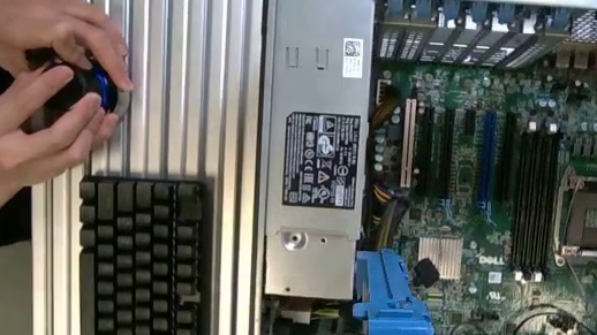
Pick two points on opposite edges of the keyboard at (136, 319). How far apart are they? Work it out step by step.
Real size ≈ 12.0 cm
Edge pixels: (81, 320), (201, 319)
Size in the image = √((201 - 81)² + (320 - 319)²) = 120 px
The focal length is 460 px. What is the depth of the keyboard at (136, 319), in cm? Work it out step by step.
Depth = focal length × real size / size in the image = 460 × 12.0 / 120 = 46.0 cm
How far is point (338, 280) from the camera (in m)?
0.323
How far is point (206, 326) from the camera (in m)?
0.489
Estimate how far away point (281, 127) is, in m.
0.311
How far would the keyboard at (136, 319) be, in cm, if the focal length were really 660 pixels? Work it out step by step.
Depth = focal length × real size / size in the image = 660 × 12.0 / 120 = 66.0 cm
